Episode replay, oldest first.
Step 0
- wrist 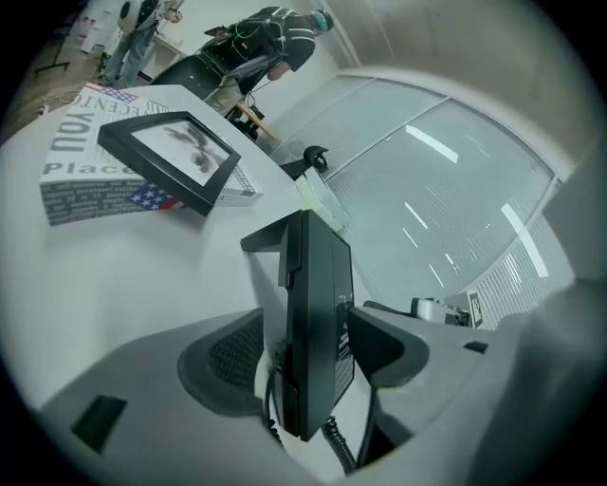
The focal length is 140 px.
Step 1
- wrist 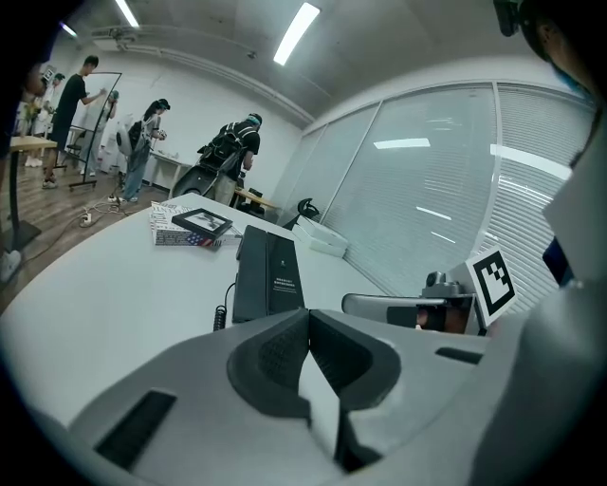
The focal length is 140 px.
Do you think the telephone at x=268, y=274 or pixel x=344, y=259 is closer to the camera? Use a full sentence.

Comparing the telephone at x=268, y=274 and pixel x=344, y=259, the smaller distance from the camera belongs to the telephone at x=268, y=274.

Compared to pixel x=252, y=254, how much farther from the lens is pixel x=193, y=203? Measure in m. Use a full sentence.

Depth-wise, pixel x=193, y=203 exceeds pixel x=252, y=254 by 0.262 m.

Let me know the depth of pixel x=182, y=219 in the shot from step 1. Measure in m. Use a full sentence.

Along the camera's viewing axis, pixel x=182, y=219 in the shot from step 1 is 0.262 m out.

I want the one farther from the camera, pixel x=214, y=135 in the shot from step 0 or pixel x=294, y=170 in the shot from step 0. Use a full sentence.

As for pixel x=214, y=135 in the shot from step 0 and pixel x=294, y=170 in the shot from step 0, the farther away is pixel x=294, y=170 in the shot from step 0.

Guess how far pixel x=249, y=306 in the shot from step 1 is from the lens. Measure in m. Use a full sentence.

The z-distance from the camera to pixel x=249, y=306 in the shot from step 1 is 0.185 m.

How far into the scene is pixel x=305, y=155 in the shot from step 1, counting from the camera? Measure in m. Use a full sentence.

Seen from the camera, pixel x=305, y=155 in the shot from step 1 lies at a depth of 2.264 m.

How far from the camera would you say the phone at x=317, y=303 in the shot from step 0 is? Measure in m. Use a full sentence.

The phone at x=317, y=303 in the shot from step 0 sits 0.100 m from the camera.

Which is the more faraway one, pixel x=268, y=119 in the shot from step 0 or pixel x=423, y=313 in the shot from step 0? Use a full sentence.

As for pixel x=268, y=119 in the shot from step 0 and pixel x=423, y=313 in the shot from step 0, the farther away is pixel x=268, y=119 in the shot from step 0.

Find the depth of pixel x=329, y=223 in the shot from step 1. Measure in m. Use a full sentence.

Pixel x=329, y=223 in the shot from step 1 sits 1.228 m from the camera.

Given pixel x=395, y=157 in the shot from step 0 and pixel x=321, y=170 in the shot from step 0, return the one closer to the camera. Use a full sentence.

Of the two, pixel x=395, y=157 in the shot from step 0 and pixel x=321, y=170 in the shot from step 0, the one nearest the camera is pixel x=395, y=157 in the shot from step 0.

